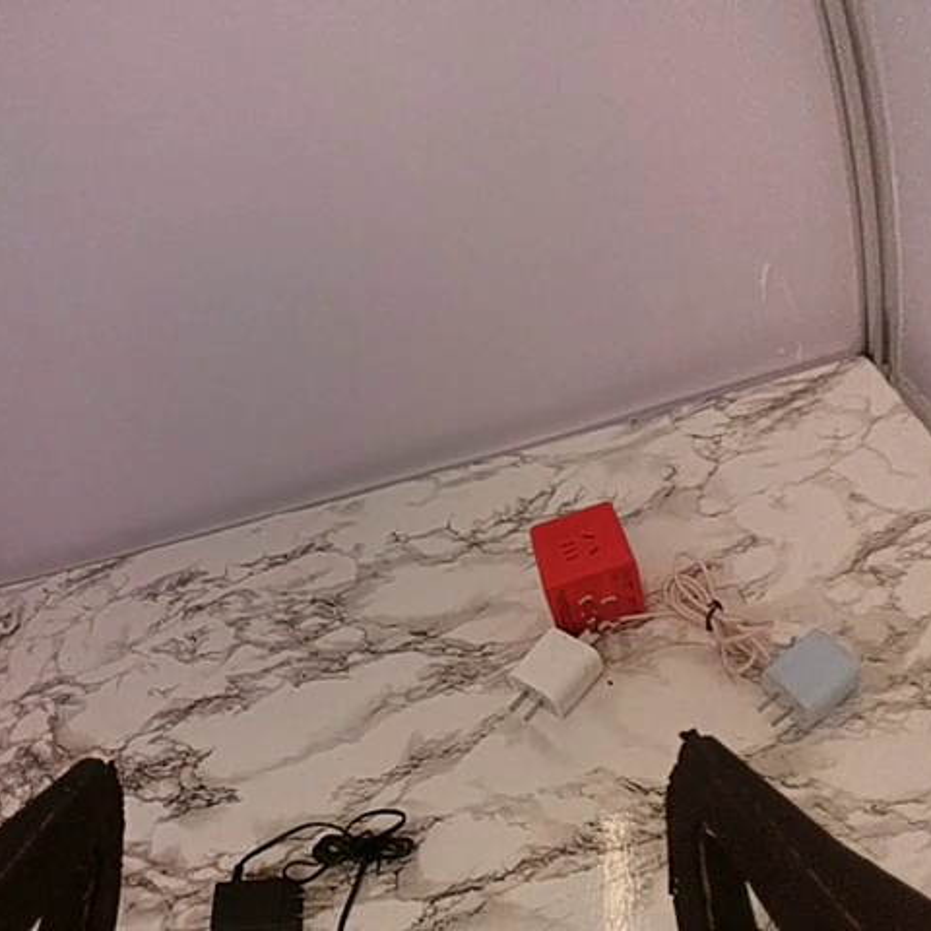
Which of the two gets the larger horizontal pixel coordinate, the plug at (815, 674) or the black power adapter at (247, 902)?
the plug
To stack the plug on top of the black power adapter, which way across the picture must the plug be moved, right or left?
left
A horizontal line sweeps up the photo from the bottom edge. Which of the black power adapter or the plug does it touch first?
the black power adapter
